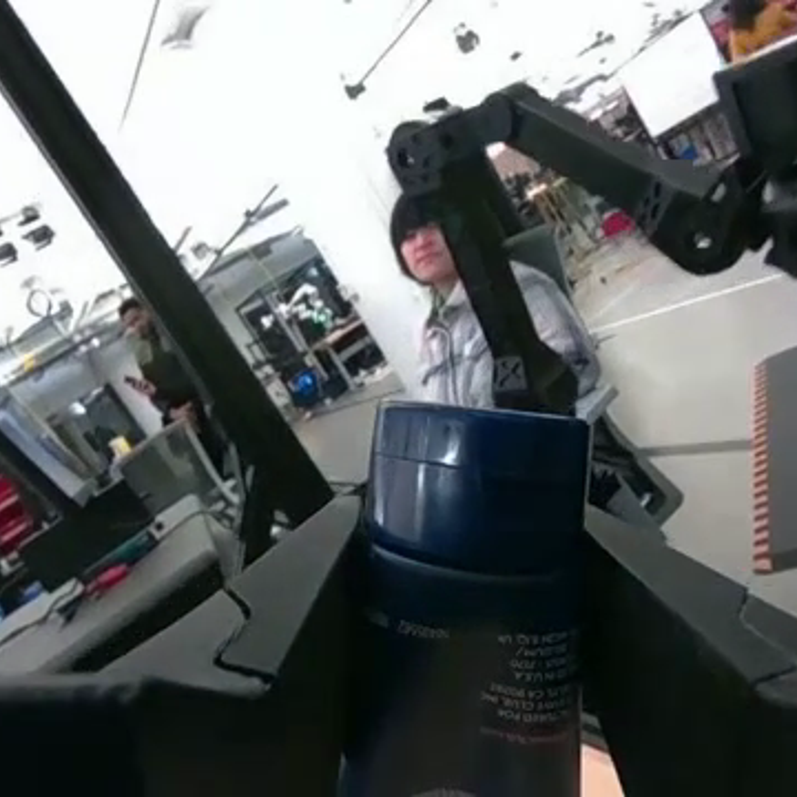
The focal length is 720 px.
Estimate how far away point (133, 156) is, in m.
4.04
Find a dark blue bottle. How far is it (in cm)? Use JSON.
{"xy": [468, 685], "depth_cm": 8.1}
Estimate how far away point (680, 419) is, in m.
2.90
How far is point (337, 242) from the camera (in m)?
4.23
